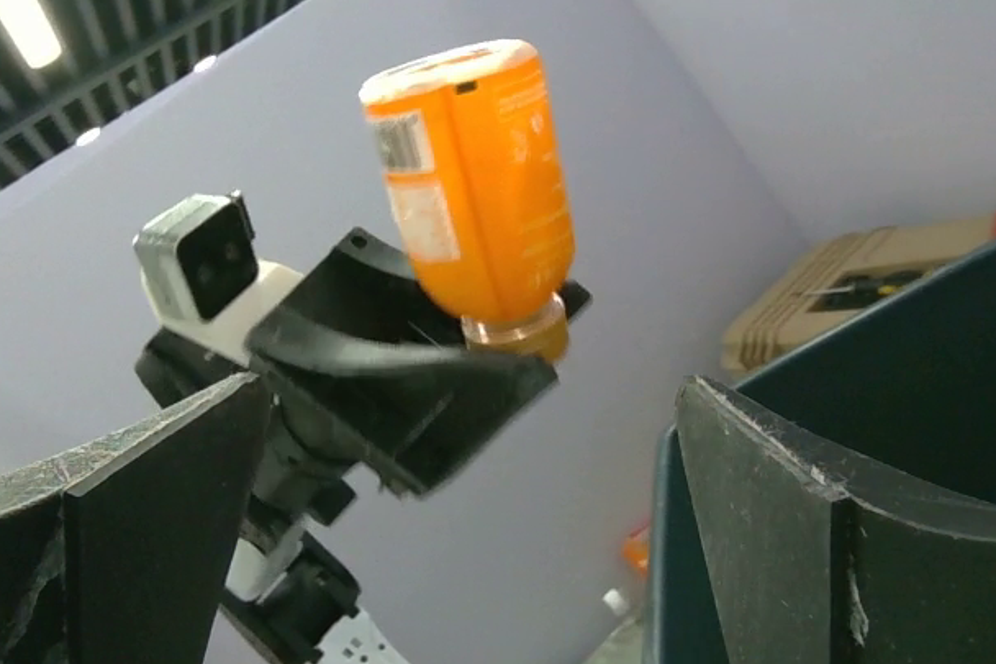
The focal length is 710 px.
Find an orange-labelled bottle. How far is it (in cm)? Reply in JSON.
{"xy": [459, 120], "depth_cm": 23.2}
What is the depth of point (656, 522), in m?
0.40
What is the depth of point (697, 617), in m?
0.35
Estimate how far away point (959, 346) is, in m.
0.42
